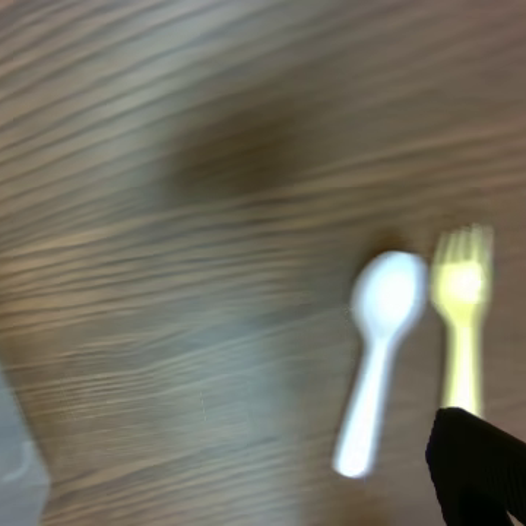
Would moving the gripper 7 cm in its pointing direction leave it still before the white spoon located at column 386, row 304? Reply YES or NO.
YES
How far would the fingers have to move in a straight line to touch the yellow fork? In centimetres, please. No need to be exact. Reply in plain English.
Around 21 cm, I'd say.
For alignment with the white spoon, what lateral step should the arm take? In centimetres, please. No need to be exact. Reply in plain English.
For the white spoon: 10 cm to the right.
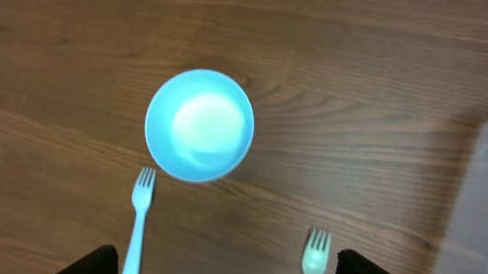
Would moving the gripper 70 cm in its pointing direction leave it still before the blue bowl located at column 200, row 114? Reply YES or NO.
NO
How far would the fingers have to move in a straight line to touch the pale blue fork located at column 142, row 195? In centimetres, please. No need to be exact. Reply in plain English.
Around 27 cm, I'd say.
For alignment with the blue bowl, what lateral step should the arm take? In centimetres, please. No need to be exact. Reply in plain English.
For the blue bowl: 4 cm to the left.
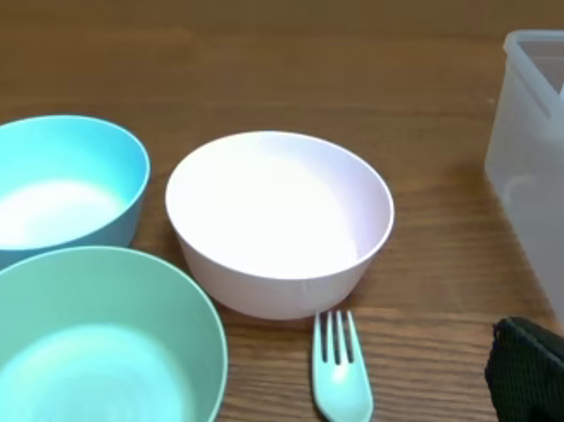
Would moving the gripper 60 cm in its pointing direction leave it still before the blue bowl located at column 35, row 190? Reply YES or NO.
NO
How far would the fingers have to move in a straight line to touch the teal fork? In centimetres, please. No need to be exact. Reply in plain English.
Around 18 cm, I'd say.
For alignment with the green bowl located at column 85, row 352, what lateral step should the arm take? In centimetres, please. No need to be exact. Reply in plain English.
For the green bowl located at column 85, row 352: 6 cm to the left.
